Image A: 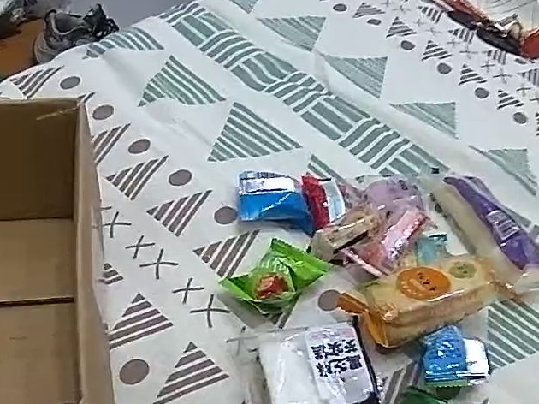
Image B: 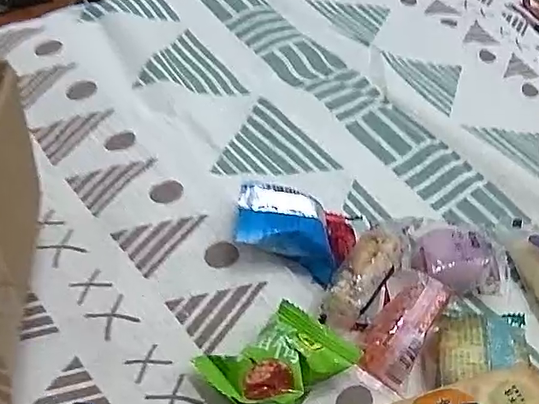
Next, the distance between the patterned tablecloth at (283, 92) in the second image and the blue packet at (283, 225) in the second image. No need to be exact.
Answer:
Close to 139 millimeters.
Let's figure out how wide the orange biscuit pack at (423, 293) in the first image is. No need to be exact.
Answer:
About 42 millimeters across.
